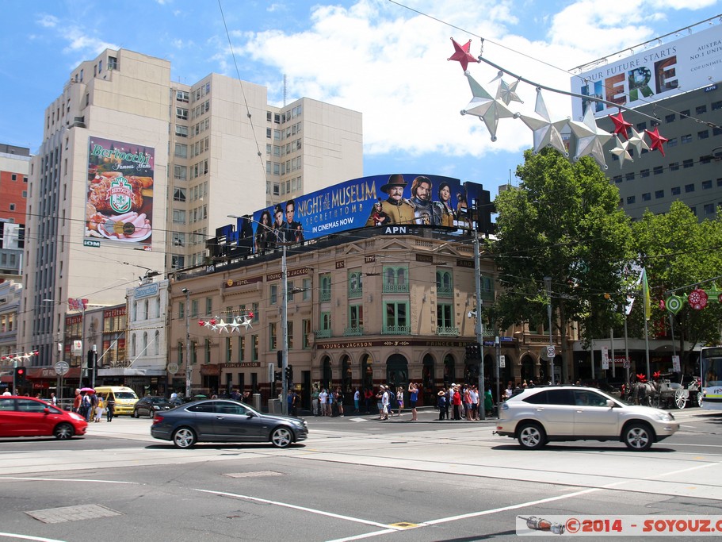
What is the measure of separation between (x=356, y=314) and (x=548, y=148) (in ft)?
54.2

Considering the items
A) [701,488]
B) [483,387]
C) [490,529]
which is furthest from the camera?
[483,387]

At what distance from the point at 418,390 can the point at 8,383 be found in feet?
170

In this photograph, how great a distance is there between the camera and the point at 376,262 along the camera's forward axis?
4304 centimetres

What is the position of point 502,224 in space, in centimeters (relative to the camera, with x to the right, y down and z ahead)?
(938, -311, 4538)

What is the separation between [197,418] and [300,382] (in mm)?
28380

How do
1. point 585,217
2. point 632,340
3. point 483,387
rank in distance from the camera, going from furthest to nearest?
point 632,340
point 585,217
point 483,387

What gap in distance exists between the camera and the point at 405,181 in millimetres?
45970

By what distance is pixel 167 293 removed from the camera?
195 feet

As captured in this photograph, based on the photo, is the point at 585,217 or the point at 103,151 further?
the point at 103,151

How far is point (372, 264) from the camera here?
43.3 metres

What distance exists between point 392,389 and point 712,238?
84.5 feet

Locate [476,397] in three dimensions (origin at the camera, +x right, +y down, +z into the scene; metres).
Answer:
(5.54, 6.03, 32.65)

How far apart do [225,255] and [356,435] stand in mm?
35941

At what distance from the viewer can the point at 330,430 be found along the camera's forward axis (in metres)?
27.9

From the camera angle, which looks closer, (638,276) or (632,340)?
(638,276)

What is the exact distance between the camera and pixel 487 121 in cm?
1053

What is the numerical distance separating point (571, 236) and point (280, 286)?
20279 mm

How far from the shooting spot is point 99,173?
7708cm

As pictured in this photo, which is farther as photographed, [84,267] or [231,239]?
[84,267]

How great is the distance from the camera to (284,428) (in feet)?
64.3

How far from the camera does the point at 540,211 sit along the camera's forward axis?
43.4 meters

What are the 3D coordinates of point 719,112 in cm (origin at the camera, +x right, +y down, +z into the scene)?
(4130, -1827, 7891)
